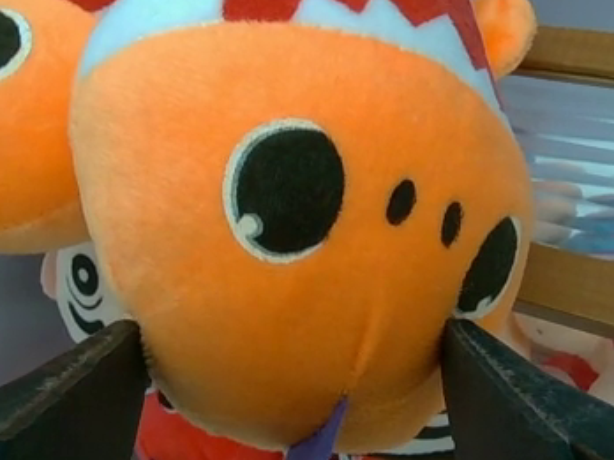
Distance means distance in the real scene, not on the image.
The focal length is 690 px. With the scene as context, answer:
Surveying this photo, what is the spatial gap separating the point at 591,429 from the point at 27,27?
0.171 m

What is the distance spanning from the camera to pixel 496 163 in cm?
13.4

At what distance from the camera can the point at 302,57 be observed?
11.7 cm

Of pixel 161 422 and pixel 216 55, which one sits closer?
pixel 216 55

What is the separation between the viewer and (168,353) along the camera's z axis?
0.130 metres

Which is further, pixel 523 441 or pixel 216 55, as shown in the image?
pixel 216 55

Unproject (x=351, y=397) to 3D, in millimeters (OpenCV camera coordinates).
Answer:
(9, 33, 133)

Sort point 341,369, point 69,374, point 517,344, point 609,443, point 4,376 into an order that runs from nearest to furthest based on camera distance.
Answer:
point 609,443 < point 69,374 < point 341,369 < point 517,344 < point 4,376

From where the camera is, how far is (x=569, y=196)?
216 millimetres

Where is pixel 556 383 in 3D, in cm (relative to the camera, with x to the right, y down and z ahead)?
(3.7, 2.3, 10.1)

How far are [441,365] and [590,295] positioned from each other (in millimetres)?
69

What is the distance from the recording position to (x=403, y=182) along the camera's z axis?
12.2 cm

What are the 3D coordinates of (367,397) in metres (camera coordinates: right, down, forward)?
(0.012, 0.033, 0.135)

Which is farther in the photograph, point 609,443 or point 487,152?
point 487,152

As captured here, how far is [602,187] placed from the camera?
213 mm

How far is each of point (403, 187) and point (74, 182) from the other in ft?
0.350

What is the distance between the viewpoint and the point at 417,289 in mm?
129

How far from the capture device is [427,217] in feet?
0.414

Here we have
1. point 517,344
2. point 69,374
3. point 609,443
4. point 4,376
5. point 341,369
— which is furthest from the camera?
point 4,376

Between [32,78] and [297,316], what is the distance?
0.354 ft

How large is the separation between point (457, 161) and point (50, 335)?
0.365 metres

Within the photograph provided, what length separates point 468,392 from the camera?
119 mm

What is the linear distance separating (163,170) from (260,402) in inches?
1.87
